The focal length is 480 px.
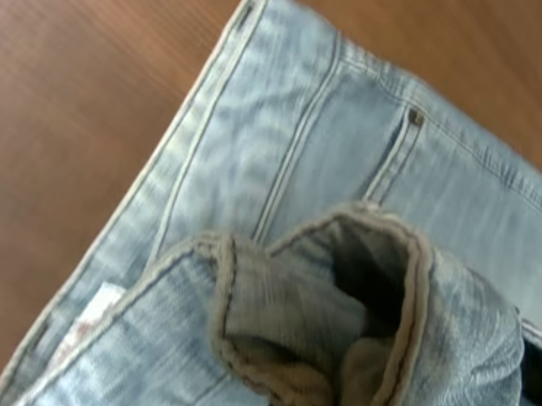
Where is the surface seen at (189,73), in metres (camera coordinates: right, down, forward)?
(-0.032, -0.051, 0.197)

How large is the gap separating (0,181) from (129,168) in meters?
0.042

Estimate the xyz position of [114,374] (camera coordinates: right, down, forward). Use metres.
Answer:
(-0.060, 0.067, 0.191)

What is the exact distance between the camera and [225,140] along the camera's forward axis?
0.204 metres

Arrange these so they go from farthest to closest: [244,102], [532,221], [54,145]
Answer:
[532,221] → [244,102] → [54,145]

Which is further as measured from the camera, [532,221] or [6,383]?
[532,221]

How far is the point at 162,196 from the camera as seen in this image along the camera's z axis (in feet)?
0.645

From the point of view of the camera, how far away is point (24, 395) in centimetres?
18.9

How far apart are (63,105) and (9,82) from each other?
0.017 metres

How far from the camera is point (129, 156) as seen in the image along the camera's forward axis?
0.635ft

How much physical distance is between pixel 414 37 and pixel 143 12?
126 millimetres

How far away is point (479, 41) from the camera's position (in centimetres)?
24.6

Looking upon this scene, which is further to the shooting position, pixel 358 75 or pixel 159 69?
pixel 358 75

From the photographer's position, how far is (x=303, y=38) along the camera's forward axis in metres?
0.212

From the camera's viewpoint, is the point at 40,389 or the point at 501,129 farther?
the point at 501,129

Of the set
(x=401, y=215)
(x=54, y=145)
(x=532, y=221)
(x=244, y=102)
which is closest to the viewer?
(x=54, y=145)

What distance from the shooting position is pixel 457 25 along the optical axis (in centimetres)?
24.0

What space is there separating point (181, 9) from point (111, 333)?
128 mm

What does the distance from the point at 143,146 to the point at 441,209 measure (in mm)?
155

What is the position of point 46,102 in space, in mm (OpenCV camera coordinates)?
(-79, -35, 182)

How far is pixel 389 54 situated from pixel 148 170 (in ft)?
0.411

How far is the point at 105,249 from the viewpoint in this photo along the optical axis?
0.633 ft

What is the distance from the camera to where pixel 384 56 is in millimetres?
227
